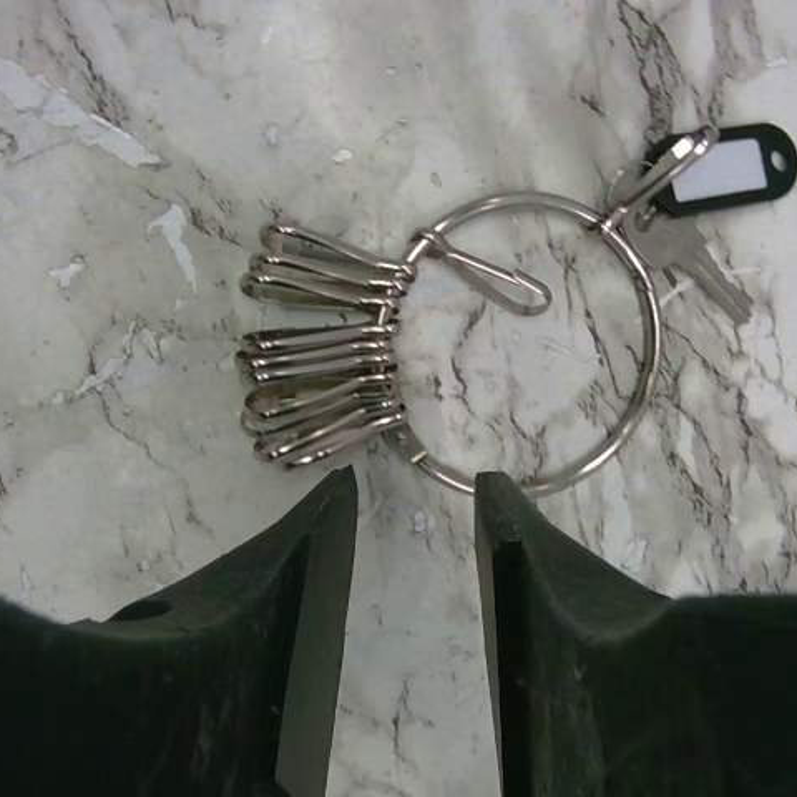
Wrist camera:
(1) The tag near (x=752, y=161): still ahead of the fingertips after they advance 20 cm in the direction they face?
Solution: No.
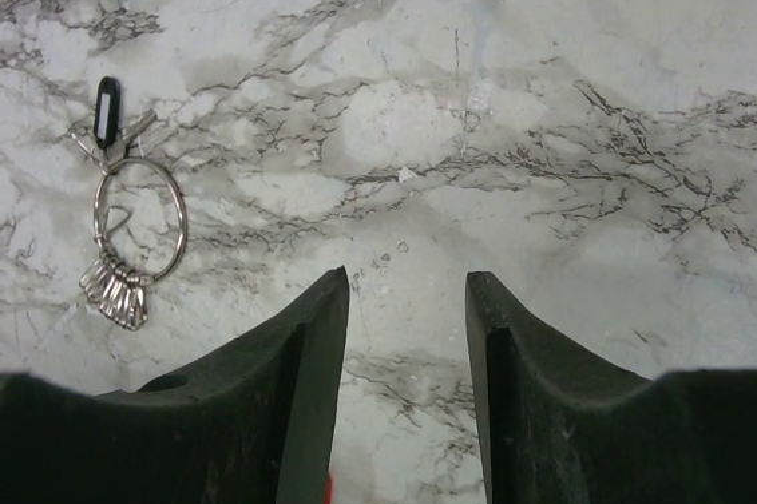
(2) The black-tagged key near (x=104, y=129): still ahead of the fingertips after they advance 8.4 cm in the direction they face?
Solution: Yes.
